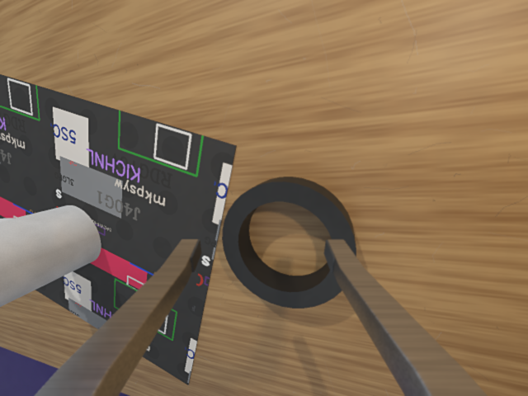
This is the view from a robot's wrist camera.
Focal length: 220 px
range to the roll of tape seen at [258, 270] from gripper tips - 3.4 in
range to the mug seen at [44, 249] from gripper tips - 9.8 in
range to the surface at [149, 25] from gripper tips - 8.2 in
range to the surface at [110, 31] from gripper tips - 9.5 in
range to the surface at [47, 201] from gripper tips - 13.2 in
